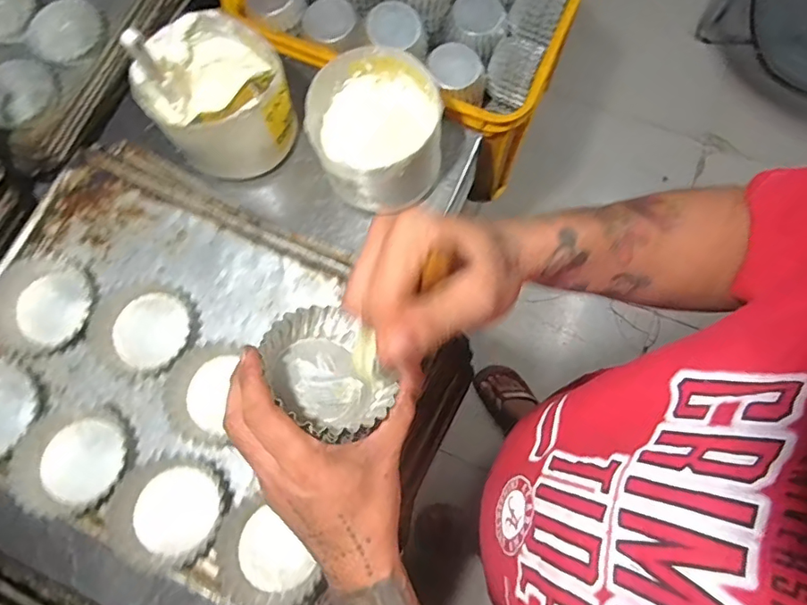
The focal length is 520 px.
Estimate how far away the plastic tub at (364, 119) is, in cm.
68.6
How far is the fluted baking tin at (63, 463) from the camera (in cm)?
49.4
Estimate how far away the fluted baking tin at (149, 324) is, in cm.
53.2
